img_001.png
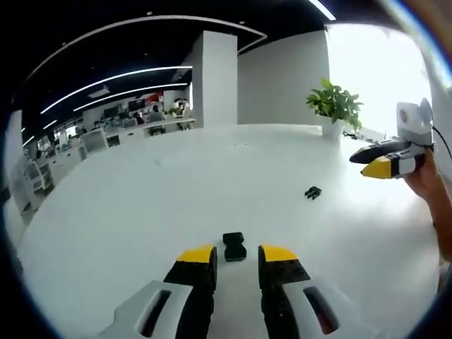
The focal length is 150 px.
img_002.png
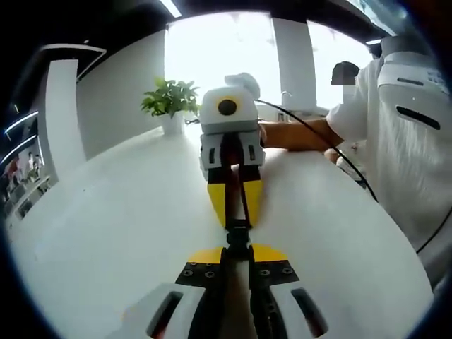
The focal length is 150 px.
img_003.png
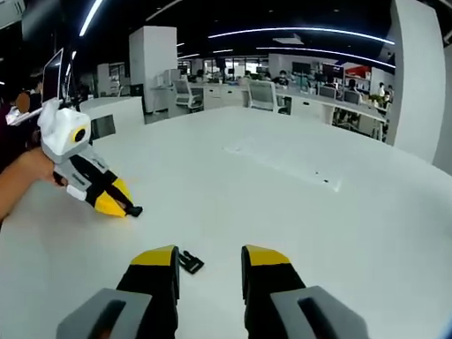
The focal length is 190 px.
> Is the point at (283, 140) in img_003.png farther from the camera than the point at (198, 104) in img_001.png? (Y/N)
N.
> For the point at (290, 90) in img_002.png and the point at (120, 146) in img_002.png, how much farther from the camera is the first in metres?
1.05 m.
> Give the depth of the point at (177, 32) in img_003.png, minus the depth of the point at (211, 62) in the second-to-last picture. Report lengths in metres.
2.46 m.
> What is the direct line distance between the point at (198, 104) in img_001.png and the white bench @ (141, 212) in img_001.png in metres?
2.69 m.
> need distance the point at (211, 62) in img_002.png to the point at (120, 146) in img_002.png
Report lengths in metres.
1.81 m.
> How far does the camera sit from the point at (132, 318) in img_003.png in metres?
0.04 m.
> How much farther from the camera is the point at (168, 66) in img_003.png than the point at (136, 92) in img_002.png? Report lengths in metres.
2.52 m.
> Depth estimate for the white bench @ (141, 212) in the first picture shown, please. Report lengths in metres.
0.18 m.
